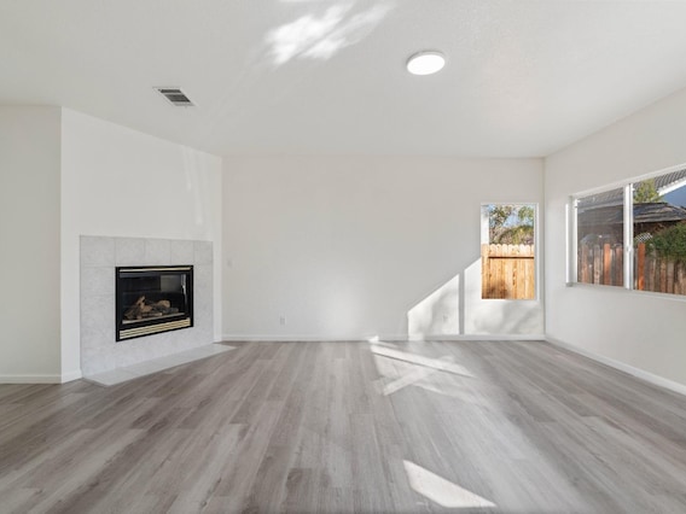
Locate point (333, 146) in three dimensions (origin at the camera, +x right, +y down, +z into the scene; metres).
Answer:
(-0.12, -1.52, 4.43)

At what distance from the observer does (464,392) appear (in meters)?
2.93

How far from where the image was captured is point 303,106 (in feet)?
10.5

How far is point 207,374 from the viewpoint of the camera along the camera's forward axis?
3.42 meters

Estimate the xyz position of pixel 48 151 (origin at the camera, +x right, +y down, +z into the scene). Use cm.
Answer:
(-296, -106, 326)

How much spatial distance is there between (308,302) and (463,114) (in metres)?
3.18

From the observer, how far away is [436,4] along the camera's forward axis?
1.91 m

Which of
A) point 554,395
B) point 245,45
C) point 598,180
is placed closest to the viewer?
point 245,45

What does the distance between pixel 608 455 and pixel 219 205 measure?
4.95 m

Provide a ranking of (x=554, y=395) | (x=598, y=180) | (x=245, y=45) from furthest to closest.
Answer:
1. (x=598, y=180)
2. (x=554, y=395)
3. (x=245, y=45)

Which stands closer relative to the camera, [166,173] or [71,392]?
[71,392]

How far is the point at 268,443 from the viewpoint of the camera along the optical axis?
6.95 ft

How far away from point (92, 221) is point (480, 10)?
403cm

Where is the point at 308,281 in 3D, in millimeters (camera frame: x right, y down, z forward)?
(-519, 375, 4848)

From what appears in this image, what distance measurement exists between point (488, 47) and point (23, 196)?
4.43 metres

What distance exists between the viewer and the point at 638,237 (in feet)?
11.6

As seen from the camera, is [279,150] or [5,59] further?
[279,150]

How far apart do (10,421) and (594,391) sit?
4889 mm

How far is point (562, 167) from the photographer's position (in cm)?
448

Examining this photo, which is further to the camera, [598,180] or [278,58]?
[598,180]

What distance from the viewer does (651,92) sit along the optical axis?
2928 mm

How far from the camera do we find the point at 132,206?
12.6 feet

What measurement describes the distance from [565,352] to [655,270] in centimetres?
146
